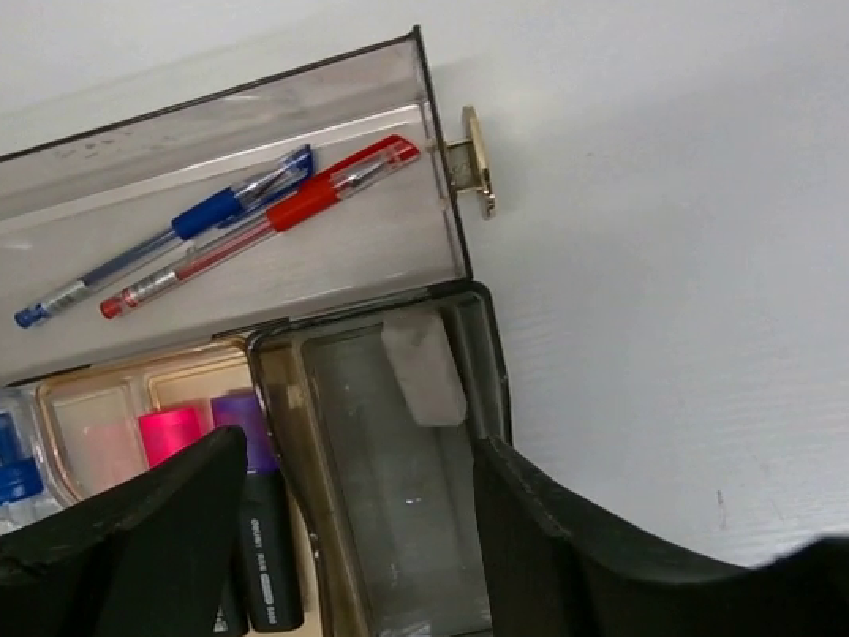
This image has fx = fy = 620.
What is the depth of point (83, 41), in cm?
26.0
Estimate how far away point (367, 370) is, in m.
0.262
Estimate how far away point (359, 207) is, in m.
0.255
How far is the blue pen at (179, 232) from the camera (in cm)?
26.9
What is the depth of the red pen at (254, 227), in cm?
26.0
